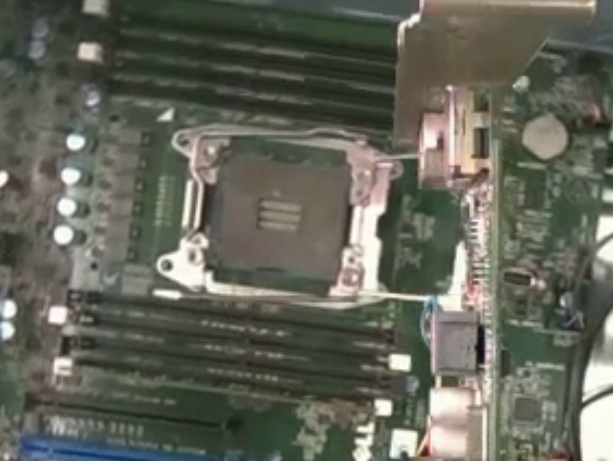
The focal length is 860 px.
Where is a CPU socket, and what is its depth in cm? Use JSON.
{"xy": [285, 207], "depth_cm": 38.2}
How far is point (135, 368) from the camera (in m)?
0.38
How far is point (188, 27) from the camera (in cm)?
38.0
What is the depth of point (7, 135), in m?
0.38
